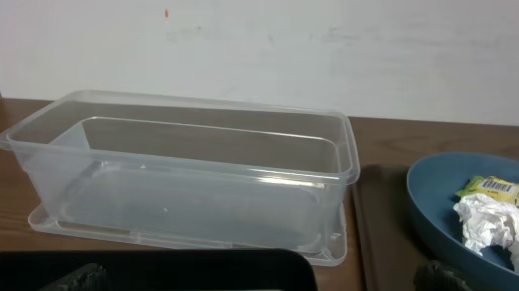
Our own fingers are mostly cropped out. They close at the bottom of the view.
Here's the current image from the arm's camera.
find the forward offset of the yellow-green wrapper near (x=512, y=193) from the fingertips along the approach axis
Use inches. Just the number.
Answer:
8.5
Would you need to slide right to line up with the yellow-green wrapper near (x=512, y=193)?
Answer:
Yep
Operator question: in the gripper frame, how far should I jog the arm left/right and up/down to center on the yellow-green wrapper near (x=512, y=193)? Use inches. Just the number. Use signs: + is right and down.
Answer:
10.2, 4.0
